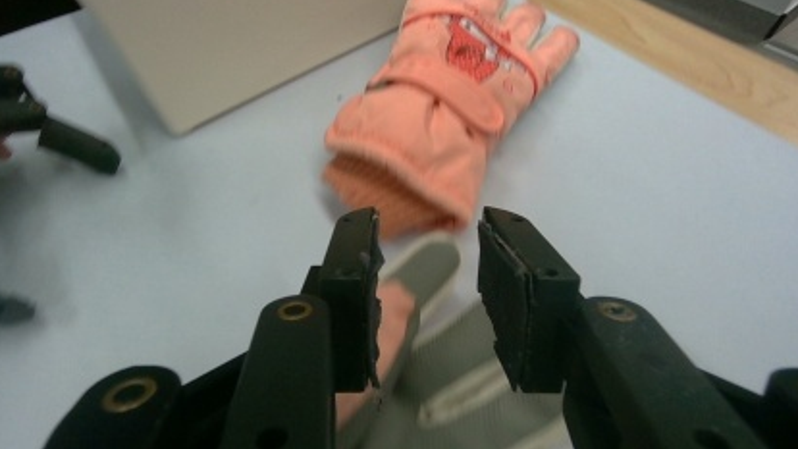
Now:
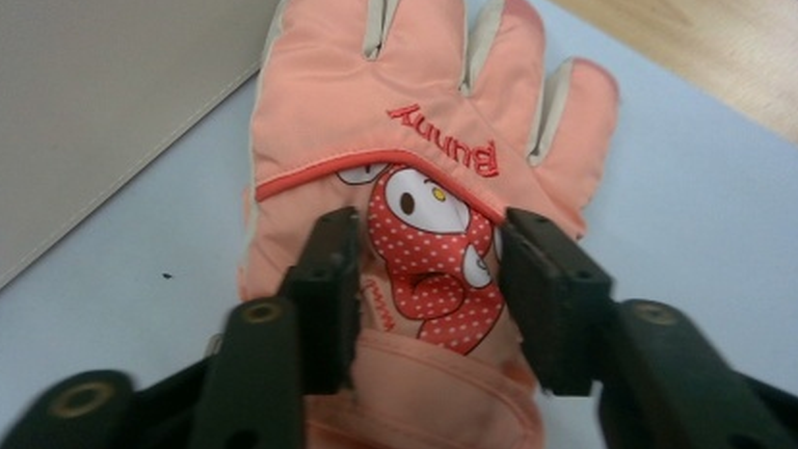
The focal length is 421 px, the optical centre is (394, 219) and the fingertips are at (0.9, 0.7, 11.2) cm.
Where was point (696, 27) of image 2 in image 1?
[649, 45]
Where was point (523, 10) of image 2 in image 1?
[536, 5]
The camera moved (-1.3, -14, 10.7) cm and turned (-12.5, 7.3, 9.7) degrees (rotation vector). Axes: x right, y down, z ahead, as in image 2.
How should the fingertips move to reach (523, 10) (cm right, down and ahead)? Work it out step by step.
In image 1: (536, 5)
Lens distortion: small
Corrected for the turn = (536, 5) rotated by (12.5, -7.3, -9.7) degrees = (445, -138)
Parallax in y = -138 - 10 = -148 px
Pixels from centre = -138 - 219 = -357 px
Depth = (focal length * move down - pixels from centre * move ahead) / parallax = (421 * (-14) - (-357) * 10.7) / (-148) = (-5894 - (-3819.9)) / (-148) = -2074.1 / (-148) = 14.0 cm
Right of the camera = (x - centre x) * depth / focal length = (523 - 394) * 14.0 / 421 = 4.3 cm
Down from the camera = (y - centre y) * depth / focal length = (10 - 219) * 14.0 / 421 = -7.0 cm
From the fingertips = (right, down, depth) - fingertips = (4.3, -7.0, 14.0) - (0.9, 0.7, 11.2) = (3.4, -7.7, 2.8) cm
Would closing now pinch that exact spot? no
